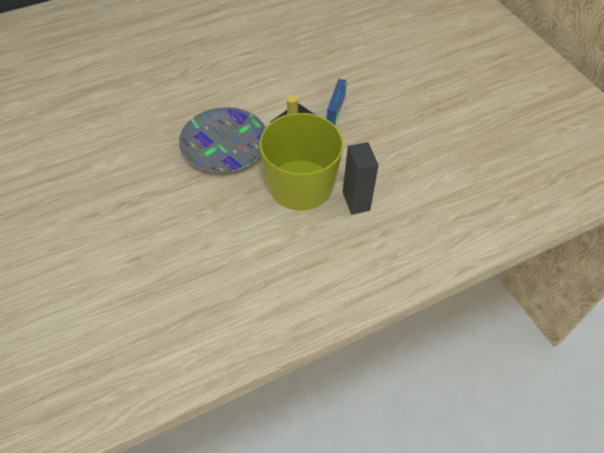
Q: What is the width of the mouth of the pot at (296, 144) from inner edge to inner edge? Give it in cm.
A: 10
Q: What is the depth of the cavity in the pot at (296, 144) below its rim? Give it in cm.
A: 8
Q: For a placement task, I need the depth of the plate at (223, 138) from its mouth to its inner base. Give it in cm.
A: 1
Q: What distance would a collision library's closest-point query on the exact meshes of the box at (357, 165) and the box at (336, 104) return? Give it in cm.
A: 13
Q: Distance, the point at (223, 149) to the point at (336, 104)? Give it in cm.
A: 18
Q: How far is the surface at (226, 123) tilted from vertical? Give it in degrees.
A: 88
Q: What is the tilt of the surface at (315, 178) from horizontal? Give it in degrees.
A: 86
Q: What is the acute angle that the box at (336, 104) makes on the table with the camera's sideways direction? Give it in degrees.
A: 74
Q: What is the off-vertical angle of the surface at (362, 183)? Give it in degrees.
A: 0
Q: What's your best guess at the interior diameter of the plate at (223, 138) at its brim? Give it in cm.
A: 13
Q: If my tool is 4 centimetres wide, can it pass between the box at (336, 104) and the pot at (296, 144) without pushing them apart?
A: yes
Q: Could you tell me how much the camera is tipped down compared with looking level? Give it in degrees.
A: 55
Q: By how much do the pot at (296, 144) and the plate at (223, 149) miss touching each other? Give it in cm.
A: 2
